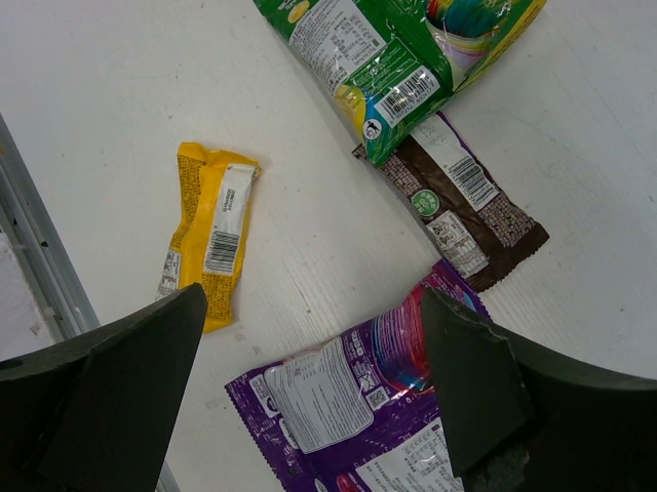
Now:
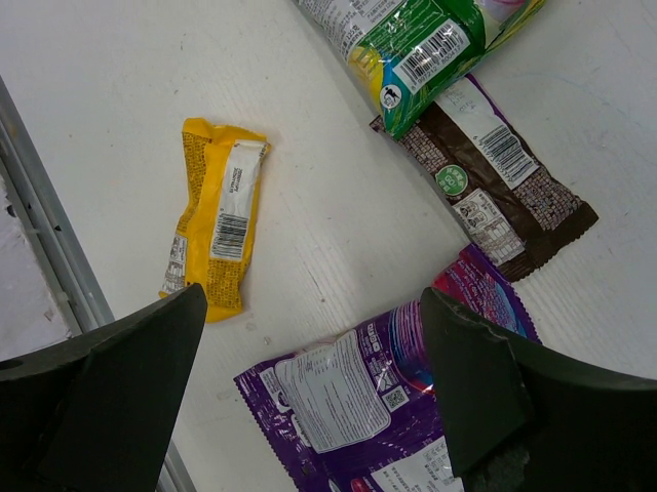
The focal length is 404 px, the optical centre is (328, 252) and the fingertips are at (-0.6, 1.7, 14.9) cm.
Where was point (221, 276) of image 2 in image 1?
[213, 289]
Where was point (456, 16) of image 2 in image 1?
[428, 64]
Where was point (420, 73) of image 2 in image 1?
[397, 110]
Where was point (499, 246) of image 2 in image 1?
[466, 261]
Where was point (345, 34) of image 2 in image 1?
[331, 73]
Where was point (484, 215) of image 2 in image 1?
[453, 234]
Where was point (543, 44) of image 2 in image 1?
[501, 88]
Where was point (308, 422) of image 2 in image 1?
[296, 425]
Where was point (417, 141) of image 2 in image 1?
[395, 168]
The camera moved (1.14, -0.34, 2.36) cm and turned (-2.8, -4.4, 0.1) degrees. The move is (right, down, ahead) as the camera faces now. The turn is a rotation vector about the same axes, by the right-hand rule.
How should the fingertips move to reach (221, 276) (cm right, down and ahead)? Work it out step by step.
Match in image 1: (213, 289)
Lens distortion: small
Without the rotation = (213, 289) rotated by (2.8, 4.4, -0.1) degrees = (246, 269)
Disparity in x = 246 - 221 = 25 px
Pixels from centre = 246 - 328 = -82 px
Depth = (focal length · move right - pixels from centre · move ahead) / disparity = (404 · 1.14 - (-82) · 2.36) / 25 = (460.56 - (-193.52)) / 25 = 654.08 / 25 = 26.2 cm
Right of the camera = (x - centre x) · depth / focal length = (221 - 328) · 26.2 / 404 = -6.9 cm
Down from the camera = (y - centre y) · depth / focal length = (276 - 252) · 26.2 / 404 = 1.6 cm
Offset = (right, down, depth) - fingertips = (-6.9, 1.6, 26.2) - (-0.6, 1.7, 14.9) = (-6.3, -0.1, 11.3) cm
Between the fingers? no
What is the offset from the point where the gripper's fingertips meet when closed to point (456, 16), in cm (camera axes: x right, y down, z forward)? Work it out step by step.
Match in image 1: (428, 64)
Lens distortion: small
Without the rotation = (428, 64) rotated by (2.8, 4.4, -0.1) degrees = (464, 35)
Disparity in y = 35 - 16 = 19 px
Pixels from centre = 35 - 252 = -217 px
Depth = (focal length · move down - pixels from centre · move ahead) / disparity = (404 · (-0.34) - (-217) · 2.36) / 19 = (-137.36 - (-512.12)) / 19 = 374.76 / 19 = 19.7 cm
Right of the camera ≈ 6.3 cm
Down from the camera ≈ -11.7 cm
Offset = (right, down, depth) - fingertips = (6.3, -11.7, 19.7) - (-0.6, 1.7, 14.9) = (6.9, -13.4, 4.8) cm
Between the fingers? no
